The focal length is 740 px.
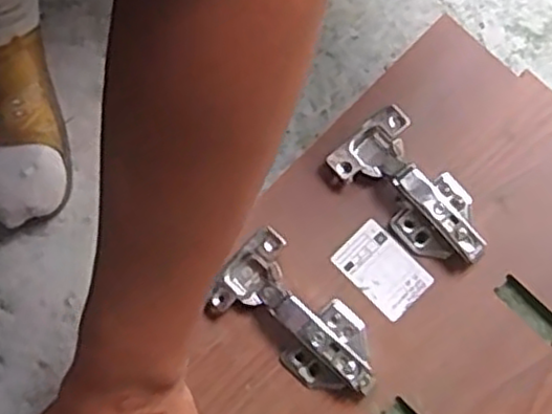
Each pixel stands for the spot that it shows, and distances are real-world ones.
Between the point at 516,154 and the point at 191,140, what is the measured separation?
12.28 inches

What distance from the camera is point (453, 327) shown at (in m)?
0.479

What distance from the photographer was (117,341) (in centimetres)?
32.2

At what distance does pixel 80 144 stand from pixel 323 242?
0.187m

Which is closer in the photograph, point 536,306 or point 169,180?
point 169,180

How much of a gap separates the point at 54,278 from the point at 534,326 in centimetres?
32.5

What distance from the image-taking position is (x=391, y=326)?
48.1 cm

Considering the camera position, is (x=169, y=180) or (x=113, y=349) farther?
(x=113, y=349)

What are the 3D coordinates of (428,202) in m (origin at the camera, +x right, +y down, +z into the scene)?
(0.099, -0.003, 0.474)

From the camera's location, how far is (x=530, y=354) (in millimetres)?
470

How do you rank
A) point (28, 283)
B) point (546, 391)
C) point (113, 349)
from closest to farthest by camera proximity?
point (113, 349) → point (546, 391) → point (28, 283)

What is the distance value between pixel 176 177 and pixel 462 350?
0.282 meters

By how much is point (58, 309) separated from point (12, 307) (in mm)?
31

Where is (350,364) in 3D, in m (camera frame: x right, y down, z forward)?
(0.046, 0.097, 0.455)

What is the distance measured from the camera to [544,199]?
0.487 meters

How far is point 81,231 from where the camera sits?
52.6cm

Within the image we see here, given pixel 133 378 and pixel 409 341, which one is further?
pixel 409 341

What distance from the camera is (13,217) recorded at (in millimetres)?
506

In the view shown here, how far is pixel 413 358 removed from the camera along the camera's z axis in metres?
0.476

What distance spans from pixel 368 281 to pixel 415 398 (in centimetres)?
8.1

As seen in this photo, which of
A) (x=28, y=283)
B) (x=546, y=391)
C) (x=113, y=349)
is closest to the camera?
(x=113, y=349)

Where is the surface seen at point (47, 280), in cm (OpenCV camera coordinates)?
(-15.5, 5.0, 52.0)

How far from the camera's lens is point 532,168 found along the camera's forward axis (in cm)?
49.3
